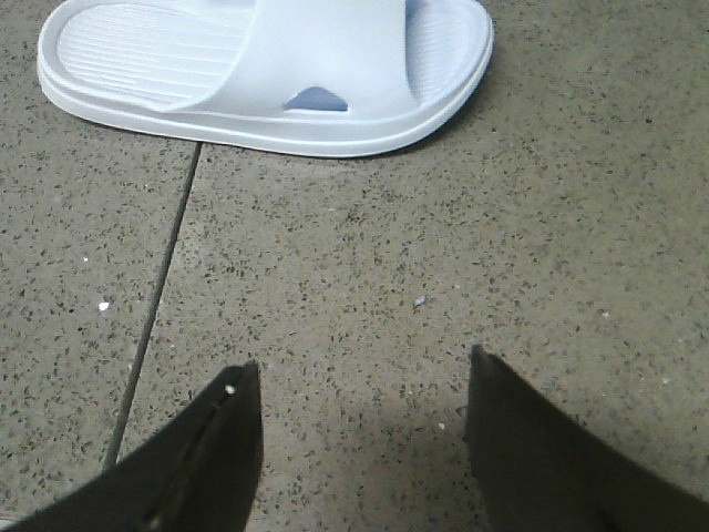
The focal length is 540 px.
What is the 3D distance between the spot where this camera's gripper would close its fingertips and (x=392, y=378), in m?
0.115

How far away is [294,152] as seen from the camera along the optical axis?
0.926ft

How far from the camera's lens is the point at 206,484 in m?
0.082

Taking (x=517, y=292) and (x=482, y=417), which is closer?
(x=482, y=417)

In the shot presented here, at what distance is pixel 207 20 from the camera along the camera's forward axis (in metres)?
0.304

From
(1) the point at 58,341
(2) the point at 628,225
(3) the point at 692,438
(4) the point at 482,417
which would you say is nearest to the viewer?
(4) the point at 482,417

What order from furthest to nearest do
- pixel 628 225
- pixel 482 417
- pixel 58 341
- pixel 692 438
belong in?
pixel 628 225, pixel 58 341, pixel 692 438, pixel 482 417

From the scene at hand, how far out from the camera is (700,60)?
1.033 ft

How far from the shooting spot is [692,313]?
241 millimetres

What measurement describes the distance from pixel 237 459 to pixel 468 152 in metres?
0.224

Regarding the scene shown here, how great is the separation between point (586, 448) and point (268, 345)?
0.174m

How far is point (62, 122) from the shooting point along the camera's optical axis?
0.983 feet

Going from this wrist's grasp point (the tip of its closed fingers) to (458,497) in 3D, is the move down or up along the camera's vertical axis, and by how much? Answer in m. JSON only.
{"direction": "down", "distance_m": 0.060}

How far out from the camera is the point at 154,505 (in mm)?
66

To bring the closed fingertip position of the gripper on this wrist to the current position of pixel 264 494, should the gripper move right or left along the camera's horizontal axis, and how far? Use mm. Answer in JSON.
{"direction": "left", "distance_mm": 36}

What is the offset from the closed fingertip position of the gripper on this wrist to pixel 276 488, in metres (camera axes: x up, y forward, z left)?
(-0.058, 0.093, 0.031)

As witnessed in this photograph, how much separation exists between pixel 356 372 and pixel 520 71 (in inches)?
7.82

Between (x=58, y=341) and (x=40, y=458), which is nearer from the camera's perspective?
(x=40, y=458)

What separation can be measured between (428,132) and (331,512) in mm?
179

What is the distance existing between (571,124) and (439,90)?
7.6cm

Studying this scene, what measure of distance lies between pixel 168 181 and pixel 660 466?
0.828ft

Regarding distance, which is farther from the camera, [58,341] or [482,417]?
[58,341]

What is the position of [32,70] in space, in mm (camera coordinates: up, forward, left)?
(106, 319, 184)

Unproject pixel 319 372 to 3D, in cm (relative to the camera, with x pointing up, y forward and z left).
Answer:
(-5.1, 23.1, 1.3)

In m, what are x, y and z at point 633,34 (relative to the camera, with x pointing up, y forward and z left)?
(0.129, 0.325, -0.167)

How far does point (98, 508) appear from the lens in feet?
0.217

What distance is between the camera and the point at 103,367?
23.4cm
